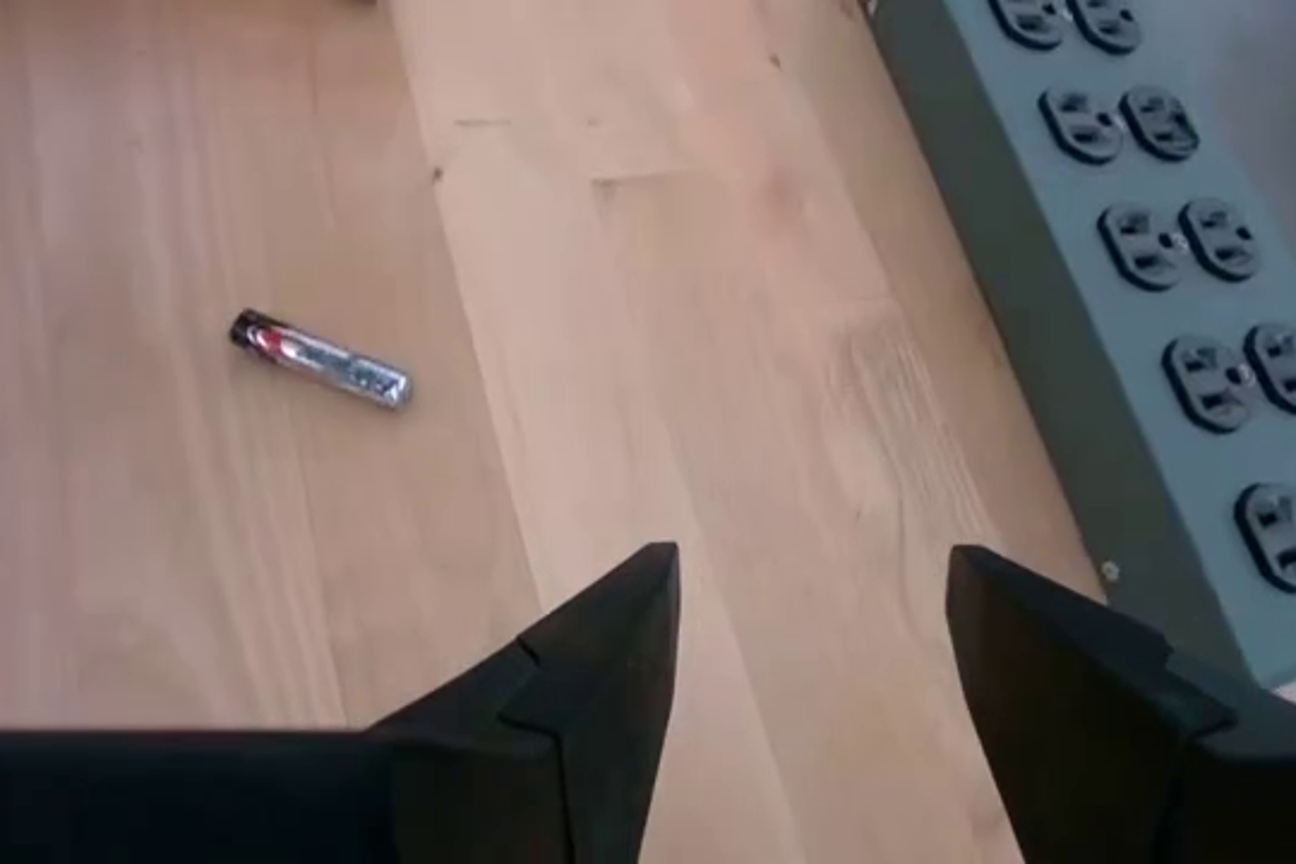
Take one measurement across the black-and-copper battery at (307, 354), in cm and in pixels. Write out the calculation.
Real size ≈ 4.3 cm
Endpoints: (234, 325), (408, 395)
Size in pixels = √((408 - 234)² + (395 - 325)²) = 188 px
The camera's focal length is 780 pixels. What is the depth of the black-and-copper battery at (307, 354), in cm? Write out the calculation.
Depth = focal length · real size / size in pixels = 780 · 4.3 / 188 = 17.8 cm
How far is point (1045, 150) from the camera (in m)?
0.264
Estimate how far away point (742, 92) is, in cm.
28.3
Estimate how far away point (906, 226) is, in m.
0.284
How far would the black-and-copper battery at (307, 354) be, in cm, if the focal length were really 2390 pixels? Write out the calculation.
Depth = focal length · real size / size in pixels = 2390 · 4.3 / 188 = 54.7 cm
